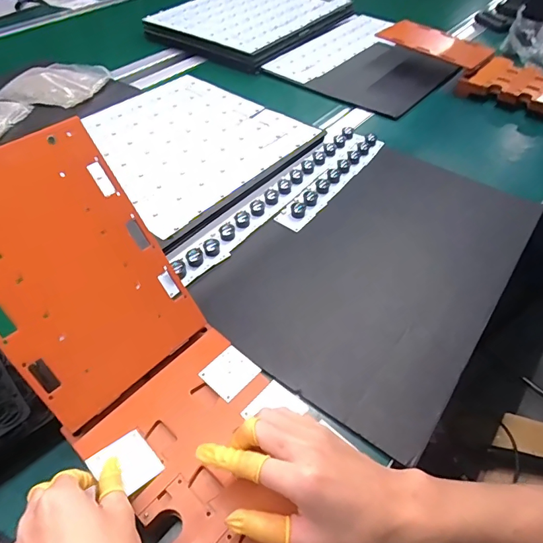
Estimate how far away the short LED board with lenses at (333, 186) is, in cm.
68.4
